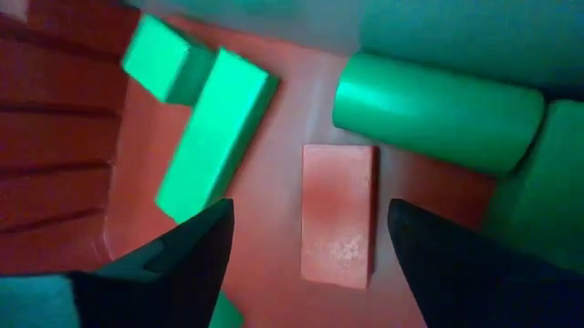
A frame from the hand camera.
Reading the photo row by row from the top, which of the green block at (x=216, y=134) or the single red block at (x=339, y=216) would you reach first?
the green block
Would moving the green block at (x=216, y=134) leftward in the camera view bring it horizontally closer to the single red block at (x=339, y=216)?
no
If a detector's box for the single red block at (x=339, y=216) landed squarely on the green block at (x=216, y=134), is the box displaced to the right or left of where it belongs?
left
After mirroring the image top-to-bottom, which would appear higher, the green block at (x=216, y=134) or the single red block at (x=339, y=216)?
the single red block
